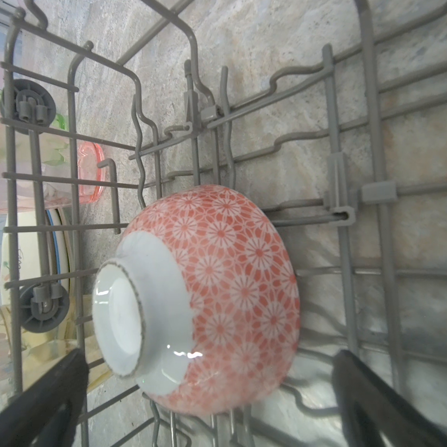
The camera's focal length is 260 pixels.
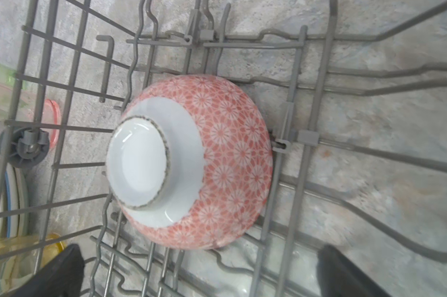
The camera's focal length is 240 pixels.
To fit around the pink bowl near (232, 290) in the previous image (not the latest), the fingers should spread 9.2 centimetres.
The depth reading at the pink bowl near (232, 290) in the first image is 9.8 centimetres.
